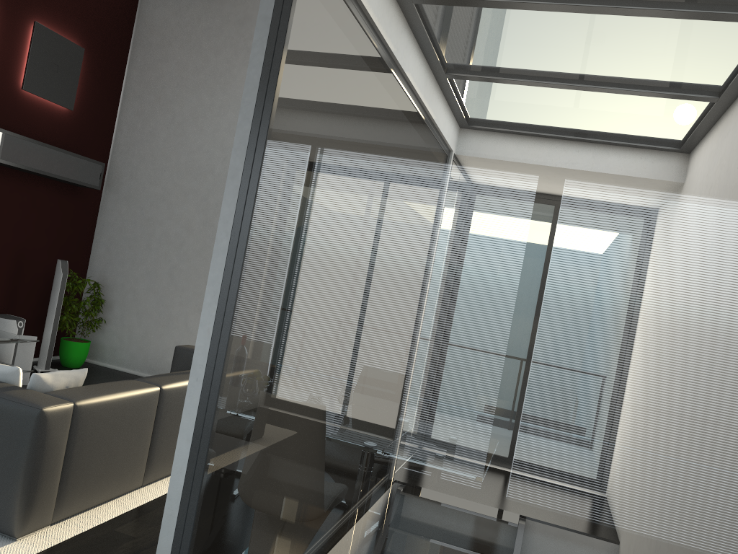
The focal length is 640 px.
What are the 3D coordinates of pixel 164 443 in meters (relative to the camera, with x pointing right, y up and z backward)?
(-1.32, -1.07, -4.12)

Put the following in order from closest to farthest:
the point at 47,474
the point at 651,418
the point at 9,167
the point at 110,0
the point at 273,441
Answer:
the point at 651,418 → the point at 273,441 → the point at 47,474 → the point at 9,167 → the point at 110,0

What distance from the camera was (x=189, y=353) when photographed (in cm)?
565

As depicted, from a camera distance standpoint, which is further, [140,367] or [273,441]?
[140,367]

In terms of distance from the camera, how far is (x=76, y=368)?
7010 mm

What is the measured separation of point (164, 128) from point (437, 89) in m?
6.22

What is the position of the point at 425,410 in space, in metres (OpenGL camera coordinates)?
(0.16, -0.38, -1.80)

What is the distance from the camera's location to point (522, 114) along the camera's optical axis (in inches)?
69.9

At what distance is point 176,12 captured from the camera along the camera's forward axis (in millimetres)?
7437

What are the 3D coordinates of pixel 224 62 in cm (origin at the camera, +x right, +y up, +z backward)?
(-163, 242, -722)

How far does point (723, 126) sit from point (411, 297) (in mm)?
924

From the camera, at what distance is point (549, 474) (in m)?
1.70

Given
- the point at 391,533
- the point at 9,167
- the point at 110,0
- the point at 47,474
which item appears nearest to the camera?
the point at 391,533

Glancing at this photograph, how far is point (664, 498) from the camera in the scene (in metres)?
1.62

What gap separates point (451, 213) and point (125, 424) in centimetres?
269

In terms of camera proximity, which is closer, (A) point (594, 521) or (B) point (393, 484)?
(A) point (594, 521)

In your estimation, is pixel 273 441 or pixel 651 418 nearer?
pixel 651 418

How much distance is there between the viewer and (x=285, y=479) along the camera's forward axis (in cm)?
191

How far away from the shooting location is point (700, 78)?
1.66 m

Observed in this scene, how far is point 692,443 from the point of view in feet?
5.29

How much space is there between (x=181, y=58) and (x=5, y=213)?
2599 millimetres

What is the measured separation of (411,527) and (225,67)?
646 cm

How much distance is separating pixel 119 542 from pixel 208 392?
70.6 inches
